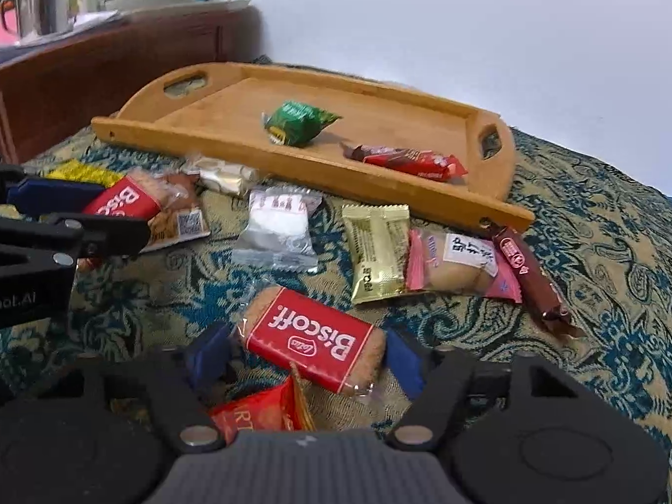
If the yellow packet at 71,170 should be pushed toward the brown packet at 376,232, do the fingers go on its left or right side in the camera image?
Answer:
left
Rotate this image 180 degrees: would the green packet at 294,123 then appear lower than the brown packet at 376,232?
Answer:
yes
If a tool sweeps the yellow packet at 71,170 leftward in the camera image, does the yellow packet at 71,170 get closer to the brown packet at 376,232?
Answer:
no
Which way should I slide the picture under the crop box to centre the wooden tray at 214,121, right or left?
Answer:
right
